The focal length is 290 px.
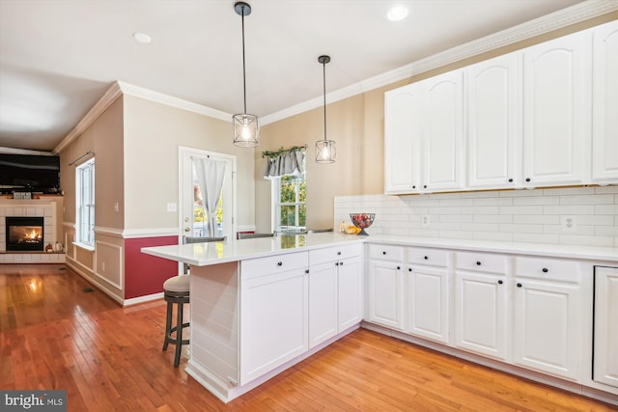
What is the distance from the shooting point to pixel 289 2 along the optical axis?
87.1 inches

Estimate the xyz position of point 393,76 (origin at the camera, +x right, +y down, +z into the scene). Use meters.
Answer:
(0.96, -1.47, 3.29)

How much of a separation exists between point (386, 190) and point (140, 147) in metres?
3.14

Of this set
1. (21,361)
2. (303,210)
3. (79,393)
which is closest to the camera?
(79,393)

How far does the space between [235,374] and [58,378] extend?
137cm

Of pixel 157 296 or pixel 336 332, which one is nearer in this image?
pixel 336 332

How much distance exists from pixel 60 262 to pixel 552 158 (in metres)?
8.89

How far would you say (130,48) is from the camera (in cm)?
282

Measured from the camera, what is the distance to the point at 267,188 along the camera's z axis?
4.93 metres

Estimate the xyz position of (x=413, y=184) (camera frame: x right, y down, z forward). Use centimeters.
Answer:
(102, -21, 281)

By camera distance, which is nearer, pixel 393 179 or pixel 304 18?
pixel 304 18

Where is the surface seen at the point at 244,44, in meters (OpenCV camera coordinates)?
(-0.62, -1.55, 2.79)

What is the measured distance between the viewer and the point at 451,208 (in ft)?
9.38

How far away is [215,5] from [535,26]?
8.62 feet

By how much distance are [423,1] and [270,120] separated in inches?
118

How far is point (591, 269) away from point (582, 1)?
201cm

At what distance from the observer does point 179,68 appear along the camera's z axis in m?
3.20

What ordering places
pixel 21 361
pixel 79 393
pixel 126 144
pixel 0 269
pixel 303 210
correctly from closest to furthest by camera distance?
1. pixel 79 393
2. pixel 21 361
3. pixel 126 144
4. pixel 303 210
5. pixel 0 269

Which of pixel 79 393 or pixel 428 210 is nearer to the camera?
pixel 79 393

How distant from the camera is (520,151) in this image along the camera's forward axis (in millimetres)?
2234

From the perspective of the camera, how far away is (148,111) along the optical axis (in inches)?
150

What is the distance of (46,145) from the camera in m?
6.80

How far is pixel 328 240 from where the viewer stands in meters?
2.67
